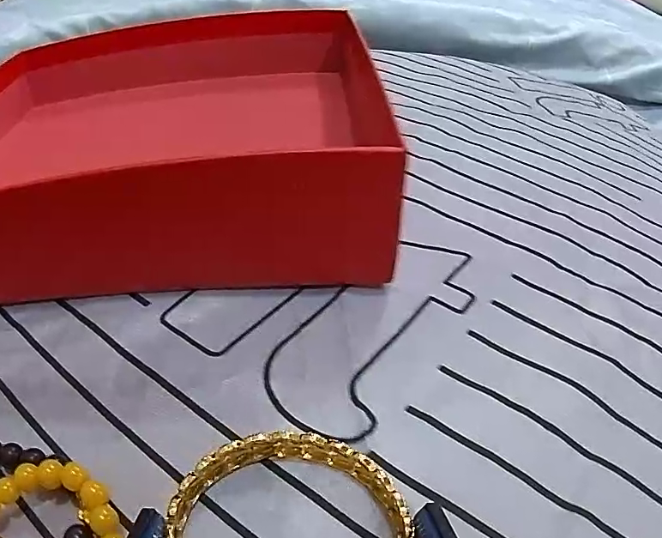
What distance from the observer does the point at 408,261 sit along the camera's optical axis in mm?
190

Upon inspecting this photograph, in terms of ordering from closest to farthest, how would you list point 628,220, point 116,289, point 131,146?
point 116,289
point 628,220
point 131,146

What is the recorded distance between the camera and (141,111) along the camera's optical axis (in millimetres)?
312

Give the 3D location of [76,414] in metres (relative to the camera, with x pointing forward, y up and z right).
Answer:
(0.138, -0.040, -0.074)

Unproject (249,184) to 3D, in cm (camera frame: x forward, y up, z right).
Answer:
(14.8, 2.4, -2.2)

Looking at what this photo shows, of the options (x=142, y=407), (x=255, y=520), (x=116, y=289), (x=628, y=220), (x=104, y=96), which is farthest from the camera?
(x=104, y=96)

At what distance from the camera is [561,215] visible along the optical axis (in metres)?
0.220

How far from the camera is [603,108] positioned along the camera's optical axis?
14.10 inches

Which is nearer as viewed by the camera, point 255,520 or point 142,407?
point 255,520

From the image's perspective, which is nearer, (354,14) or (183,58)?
(183,58)

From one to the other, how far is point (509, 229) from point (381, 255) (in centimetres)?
7.2

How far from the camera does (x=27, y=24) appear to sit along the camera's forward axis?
1.542 ft

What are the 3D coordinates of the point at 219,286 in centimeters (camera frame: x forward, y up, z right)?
(17.2, -0.5, -3.7)

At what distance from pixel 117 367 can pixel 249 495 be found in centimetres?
6.1

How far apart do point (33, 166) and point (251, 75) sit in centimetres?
15.8

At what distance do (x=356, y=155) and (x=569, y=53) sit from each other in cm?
44.2

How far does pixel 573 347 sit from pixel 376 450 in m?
0.077

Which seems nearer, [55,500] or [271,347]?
[55,500]

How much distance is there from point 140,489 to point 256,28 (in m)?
0.305

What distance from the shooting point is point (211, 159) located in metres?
0.142

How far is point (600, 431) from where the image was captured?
0.134 meters

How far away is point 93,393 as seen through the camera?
144 mm

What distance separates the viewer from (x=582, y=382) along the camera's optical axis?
5.83 inches
